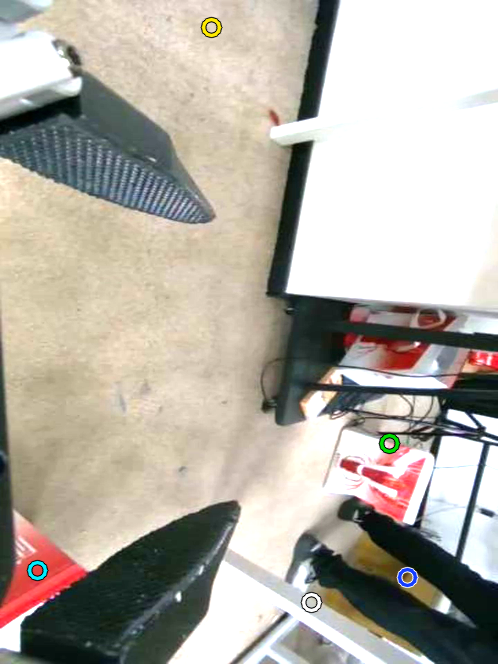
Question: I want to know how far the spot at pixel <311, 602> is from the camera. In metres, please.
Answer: 0.842 meters

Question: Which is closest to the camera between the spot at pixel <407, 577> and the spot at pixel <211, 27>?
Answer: the spot at pixel <211, 27>

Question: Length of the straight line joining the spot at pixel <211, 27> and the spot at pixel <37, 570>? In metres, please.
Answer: 1.008 meters

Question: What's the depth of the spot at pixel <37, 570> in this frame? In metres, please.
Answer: 0.402 meters

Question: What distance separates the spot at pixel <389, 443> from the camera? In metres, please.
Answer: 1.415 meters

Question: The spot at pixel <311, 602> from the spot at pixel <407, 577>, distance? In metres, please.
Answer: 1.226 meters

